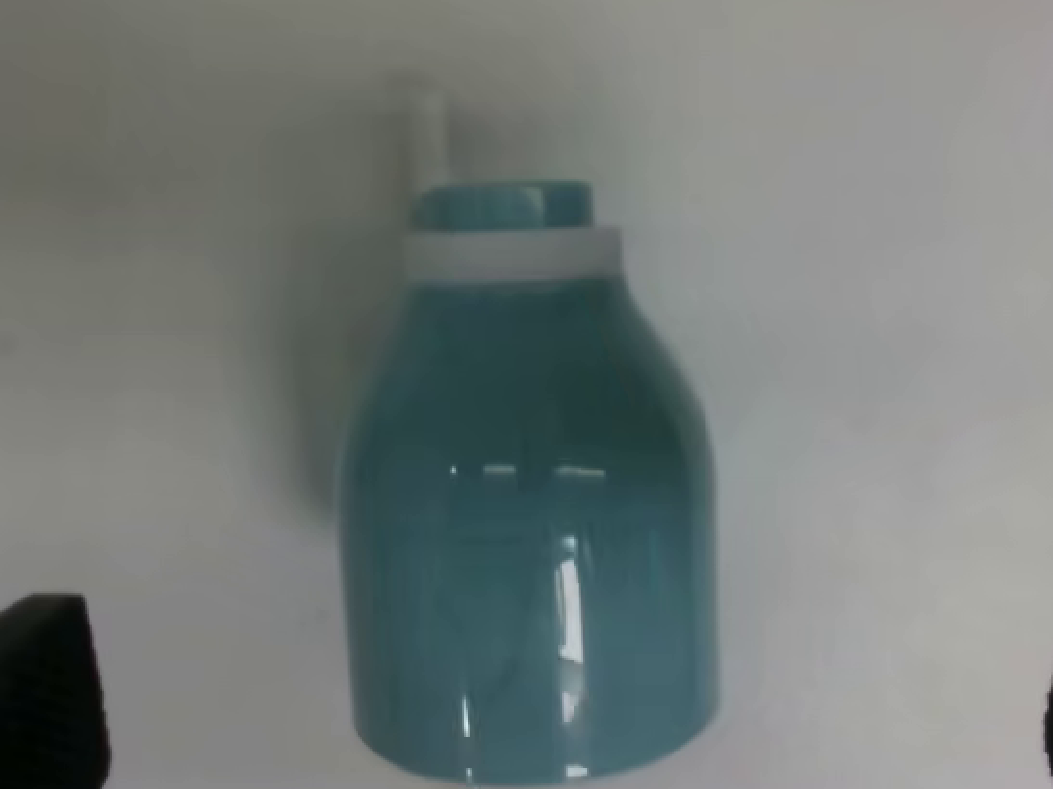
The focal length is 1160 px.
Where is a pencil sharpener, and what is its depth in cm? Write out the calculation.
Position in the image: (524, 522)
Edges: (520, 181), (533, 783)
Apparent span = sqrt((533 - 520)**2 + (783 - 181)**2) = 602 px
Physical span ~ 8.7 cm
Distance from the camera = focal length * physical span / apparent span = 1160 * 8.7 / 602 = 16.8 cm
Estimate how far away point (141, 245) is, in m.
0.245
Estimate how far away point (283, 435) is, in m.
0.250
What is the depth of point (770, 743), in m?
0.260
